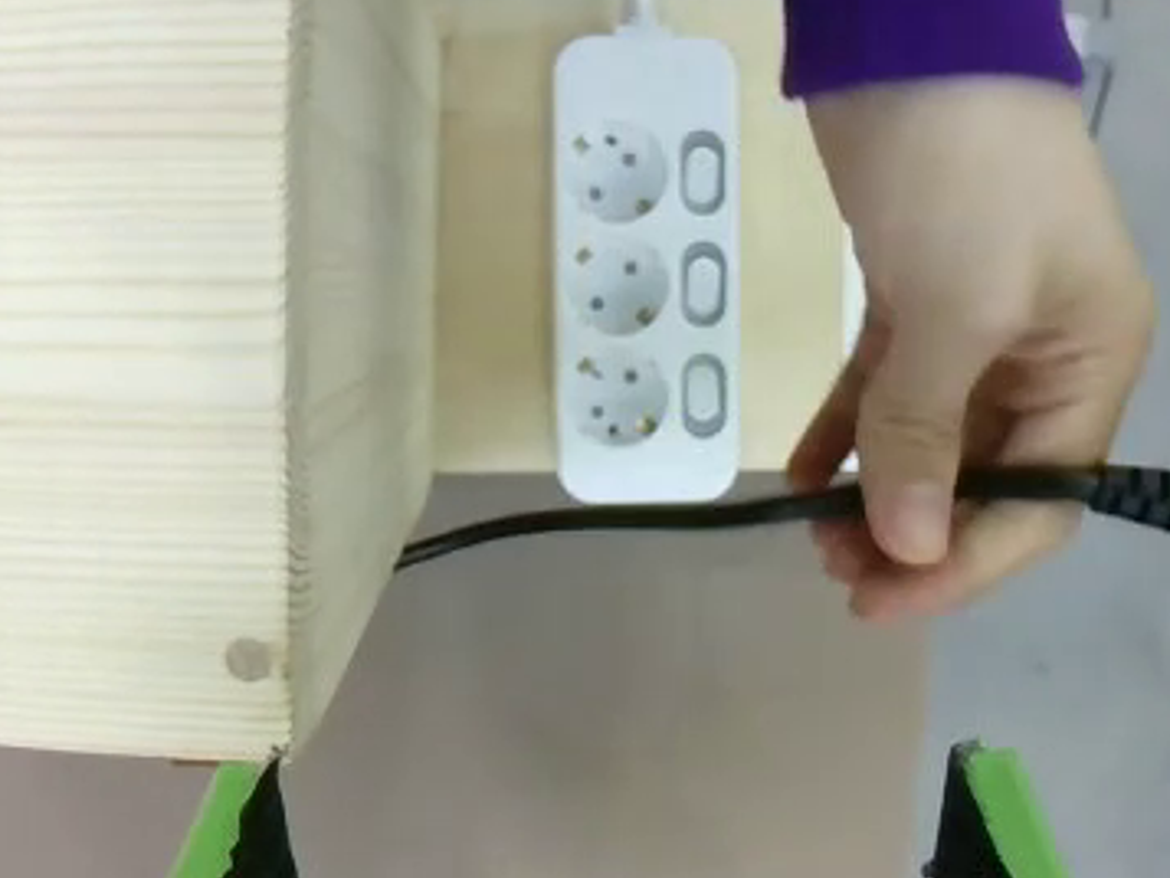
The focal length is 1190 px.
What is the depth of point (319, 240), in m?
0.21
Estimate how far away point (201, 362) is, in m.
0.19
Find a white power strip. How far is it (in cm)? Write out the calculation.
Location: (643, 96)
Endpoints: (555, 198), (735, 198)
Size in pixels = 735 − 555 = 180 px
True size ≈ 6.7 cm
Distance = focal length × true size / size in pixels = 1190 × 6.7 / 180 = 44.3 cm
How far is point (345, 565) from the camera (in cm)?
25.4
